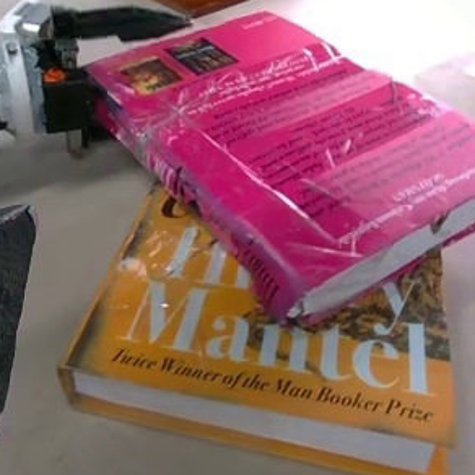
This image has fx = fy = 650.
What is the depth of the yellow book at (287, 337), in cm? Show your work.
Actual size ≈ 15.1 cm
Opposite edges: (99, 294), (451, 375)
Size in the image = √((451 − 99)² + (375 − 294)²) = 361 px
Depth = focal length × actual size ÷ size in the image = 650 × 15.1 ÷ 361 = 27.2 cm
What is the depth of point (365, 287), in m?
0.28
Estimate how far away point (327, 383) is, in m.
0.25
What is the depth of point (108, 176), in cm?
39.0
